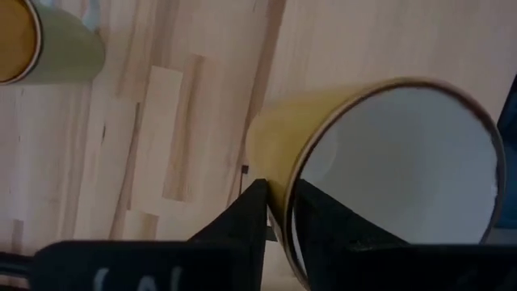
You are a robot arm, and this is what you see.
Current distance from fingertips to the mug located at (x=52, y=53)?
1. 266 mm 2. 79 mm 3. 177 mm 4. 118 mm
1
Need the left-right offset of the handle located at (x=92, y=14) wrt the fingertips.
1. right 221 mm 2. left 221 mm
2
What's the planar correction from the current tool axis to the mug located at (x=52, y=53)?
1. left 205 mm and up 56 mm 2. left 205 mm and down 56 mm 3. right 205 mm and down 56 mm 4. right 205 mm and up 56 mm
1
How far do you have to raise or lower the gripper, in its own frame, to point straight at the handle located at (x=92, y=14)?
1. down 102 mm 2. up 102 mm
2
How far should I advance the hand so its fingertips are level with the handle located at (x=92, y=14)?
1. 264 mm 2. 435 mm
1
